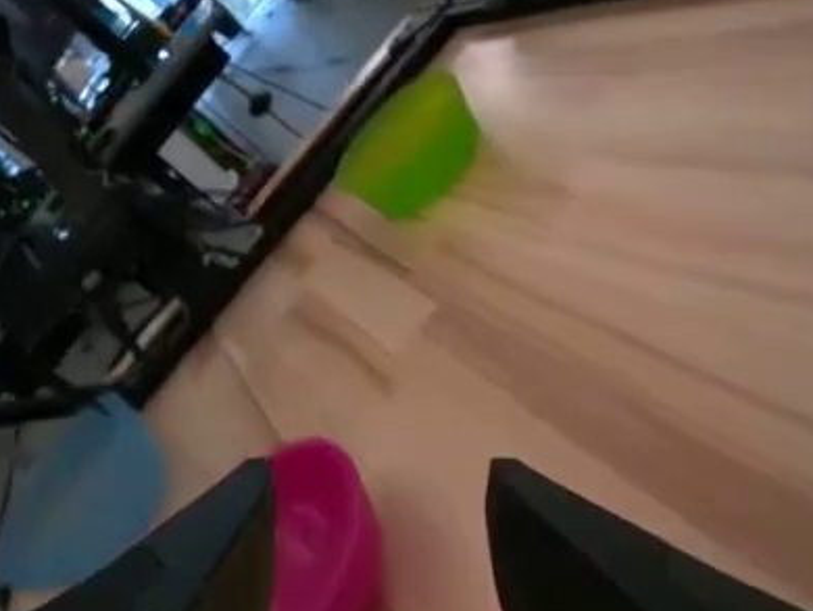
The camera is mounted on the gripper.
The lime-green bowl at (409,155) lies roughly 16.8 in from the fingertips.
